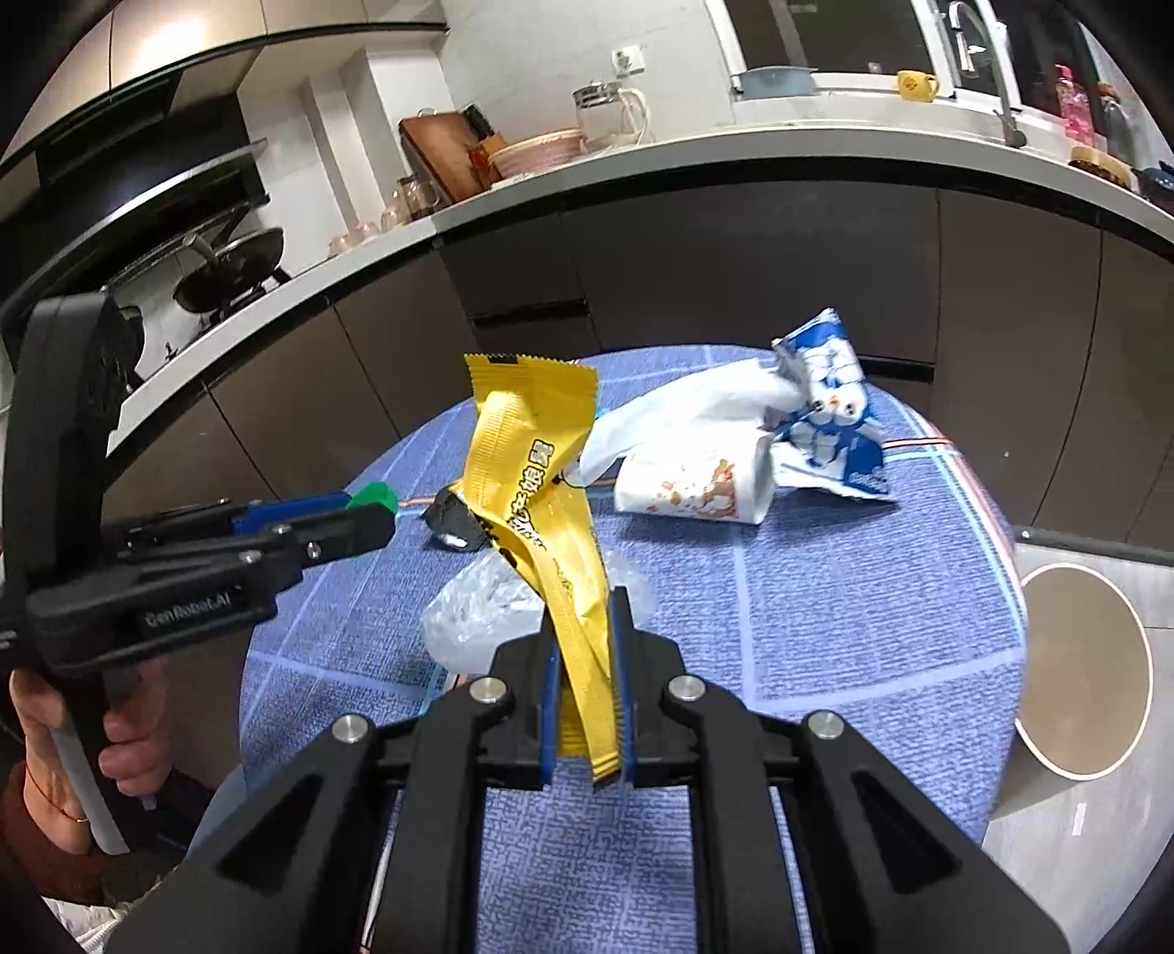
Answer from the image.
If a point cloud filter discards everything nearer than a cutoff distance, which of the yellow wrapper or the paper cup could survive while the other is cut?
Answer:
The paper cup
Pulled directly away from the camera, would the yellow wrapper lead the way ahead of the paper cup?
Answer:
No
